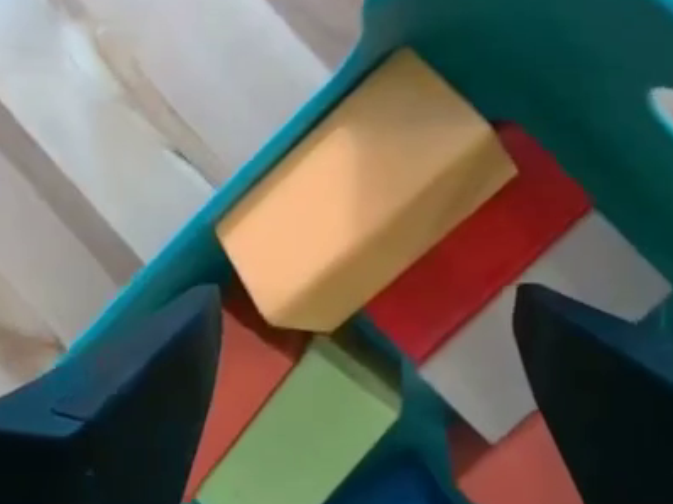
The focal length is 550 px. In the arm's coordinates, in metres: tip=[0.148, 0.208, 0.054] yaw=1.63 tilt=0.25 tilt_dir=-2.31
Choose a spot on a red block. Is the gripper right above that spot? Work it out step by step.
Red block: at (491, 246)
Where the gripper would land: (386, 272)
Offset right in the picture ≈ 0.025 m
Offset up in the picture ≈ 0.006 m
Picture right, in the arm's axes = (cos(yaw), sin(yaw)) = (cos(1.63), sin(1.63)) = (-0.059, 0.998)
Picture up, in the arm's axes = (-sin(yaw), cos(yaw)) = (-0.998, -0.059)
Move = offset right · picture right + offset up · picture up = 0.025 · (-0.059, 0.998) + 0.006 · (-0.998, -0.059) = (-0.007, 0.025) m
Target = tip + move = (0.148, 0.208) + (-0.007, 0.025) = (0.141, 0.233) m
Distance to move = √((-0.007)² + 0.025²) = 0.026 m
Lined up (within 0.02 m)? 0.026 ≥ 0.02, so no
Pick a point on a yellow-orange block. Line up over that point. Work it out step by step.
Yellow-orange block: at (362, 212)
Where the gripper would land: (386, 272)
Offset right in the picture ≈ -0.005 m
Offset up in the picture ≈ 0.015 m
Picture right, in the arm's axes = (cos(yaw), sin(yaw)) = (cos(1.63), sin(1.63)) = (-0.059, 0.998)
Picture up, in the arm's axes = (-sin(yaw), cos(yaw)) = (-0.998, -0.059)
Move = offset right · picture right + offset up · picture up = -0.005 · (-0.059, 0.998) + 0.015 · (-0.998, -0.059) = (-0.015, -0.006) m
Target = tip + move = (0.148, 0.208) + (-0.015, -0.006) = (0.133, 0.202) m
Distance to move = √((-0.015)² + (-0.006)²) = 0.016 m
Lined up before the move (within 0.02 m)? 0.016 < 0.02, so yes
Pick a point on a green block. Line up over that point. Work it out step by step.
Green block: at (305, 433)
Where the gripper would land: (386, 272)
Offset right in the picture ≈ -0.022 m
Offset up in the picture ≈ -0.052 m
Picture right, in the arm's axes = (cos(yaw), sin(yaw)) = (cos(1.63), sin(1.63)) = (-0.059, 0.998)
Picture up, in the arm's axes = (-sin(yaw), cos(yaw)) = (-0.998, -0.059)
Move = offset right · picture right + offset up · picture up = -0.022 · (-0.059, 0.998) + (-0.052) · (-0.998, -0.059) = (0.053, -0.019) m
Target = tip + move = (0.148, 0.208) + (0.053, -0.019) = (0.201, 0.189) m
Distance to move = √(0.053² + (-0.019)²) = 0.056 m
Lined up before the move (within 0.02 m)? 0.056 ≥ 0.02, so no
